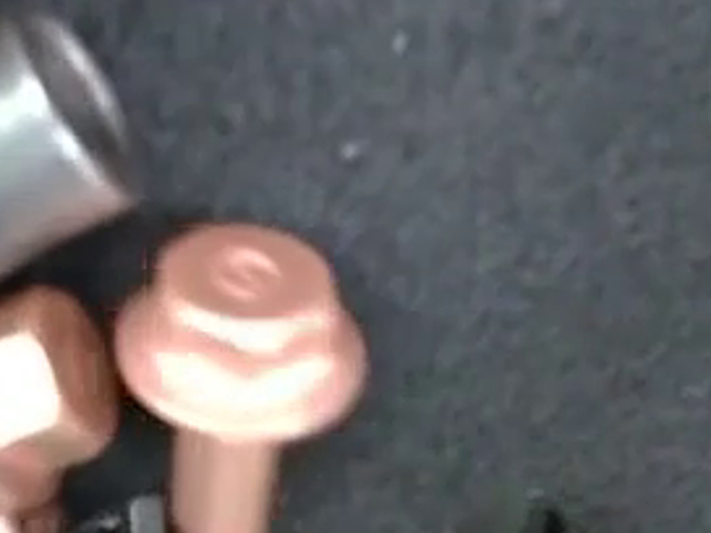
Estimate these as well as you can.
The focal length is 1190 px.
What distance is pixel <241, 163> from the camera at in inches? 4.4 inches.
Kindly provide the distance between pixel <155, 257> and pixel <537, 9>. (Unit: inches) 1.7 inches.
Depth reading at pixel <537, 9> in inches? 4.2 inches.
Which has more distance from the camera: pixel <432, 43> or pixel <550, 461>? Pixel <550, 461>.
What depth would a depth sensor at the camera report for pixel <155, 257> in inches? 4.6 inches.
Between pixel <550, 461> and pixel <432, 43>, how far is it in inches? 2.0 inches.
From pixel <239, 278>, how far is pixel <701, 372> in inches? 2.0 inches.
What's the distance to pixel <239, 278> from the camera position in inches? 4.3 inches.
